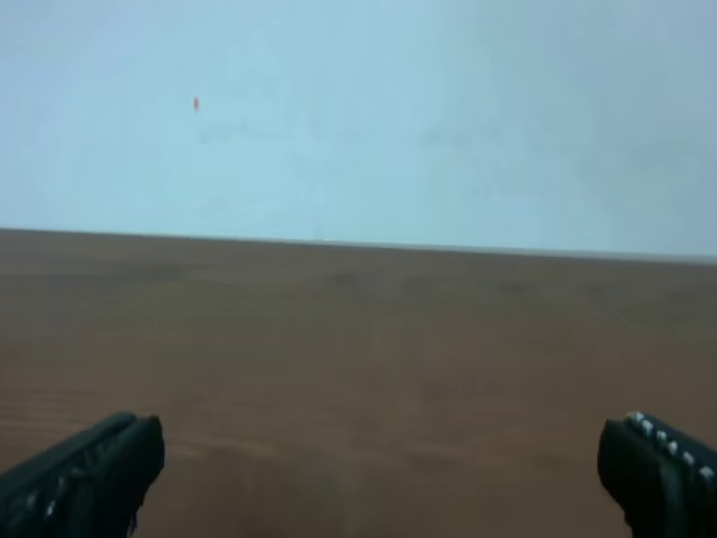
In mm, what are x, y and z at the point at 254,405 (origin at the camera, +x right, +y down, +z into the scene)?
(-77, 102, 366)

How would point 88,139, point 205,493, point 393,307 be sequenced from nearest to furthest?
point 205,493, point 393,307, point 88,139

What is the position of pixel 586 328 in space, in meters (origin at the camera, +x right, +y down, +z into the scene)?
(0.231, 0.060, 0.477)

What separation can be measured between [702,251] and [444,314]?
1.311 feet

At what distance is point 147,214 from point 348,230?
0.256 m

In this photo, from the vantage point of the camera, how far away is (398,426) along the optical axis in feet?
1.152

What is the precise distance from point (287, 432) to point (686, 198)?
565 millimetres

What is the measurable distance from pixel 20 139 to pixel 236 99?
0.881 ft

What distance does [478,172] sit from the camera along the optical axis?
0.587 metres

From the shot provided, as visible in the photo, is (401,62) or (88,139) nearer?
(401,62)

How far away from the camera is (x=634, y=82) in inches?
21.11

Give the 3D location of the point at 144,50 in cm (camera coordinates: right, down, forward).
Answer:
(-23.7, -24.3, 54.8)

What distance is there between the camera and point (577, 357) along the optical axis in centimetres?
43.3

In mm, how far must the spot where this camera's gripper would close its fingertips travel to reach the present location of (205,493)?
246

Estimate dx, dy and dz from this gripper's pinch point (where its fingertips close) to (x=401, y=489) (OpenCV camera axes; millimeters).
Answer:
(23, 105, 208)

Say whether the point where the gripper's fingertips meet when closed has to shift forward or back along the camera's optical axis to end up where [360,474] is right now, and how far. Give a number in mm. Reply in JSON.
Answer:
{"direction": "forward", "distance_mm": 217}

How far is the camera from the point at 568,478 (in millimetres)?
312

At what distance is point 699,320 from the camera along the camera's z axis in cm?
49.7

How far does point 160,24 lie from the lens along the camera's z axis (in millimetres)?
538

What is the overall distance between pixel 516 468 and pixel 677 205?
461 mm

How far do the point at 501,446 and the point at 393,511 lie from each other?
0.315 feet

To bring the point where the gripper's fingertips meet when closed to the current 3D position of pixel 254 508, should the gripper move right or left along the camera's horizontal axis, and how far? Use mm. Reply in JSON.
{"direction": "left", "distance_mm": 65}

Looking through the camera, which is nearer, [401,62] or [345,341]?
[345,341]

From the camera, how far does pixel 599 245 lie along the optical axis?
62.2cm

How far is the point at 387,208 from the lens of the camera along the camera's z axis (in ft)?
2.004

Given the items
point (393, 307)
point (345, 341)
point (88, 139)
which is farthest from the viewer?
point (88, 139)

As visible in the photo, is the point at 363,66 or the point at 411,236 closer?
the point at 363,66
